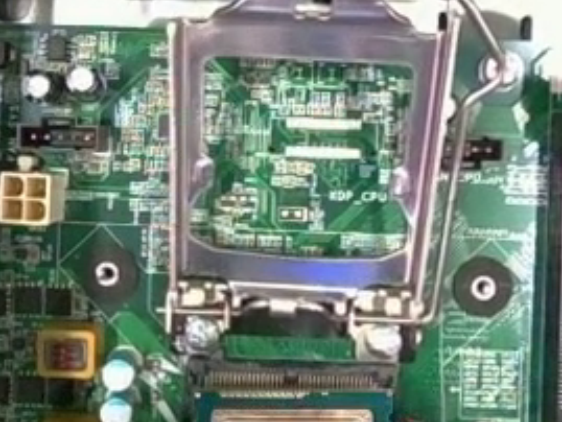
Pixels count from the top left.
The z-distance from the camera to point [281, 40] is 5.5 inches.
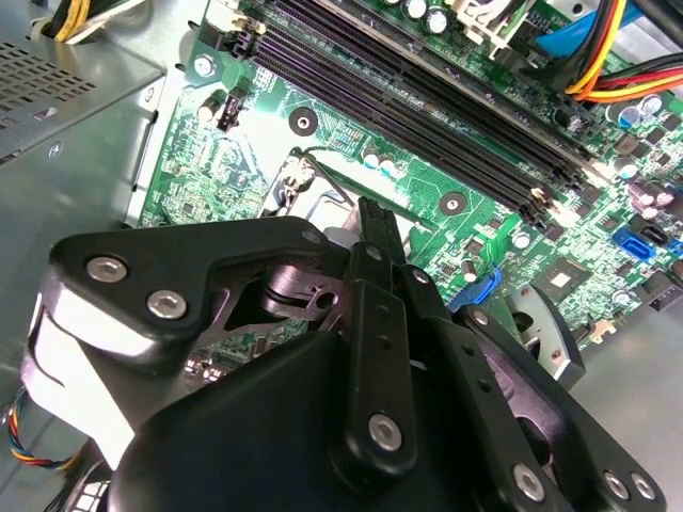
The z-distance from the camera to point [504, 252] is 8.0 inches.
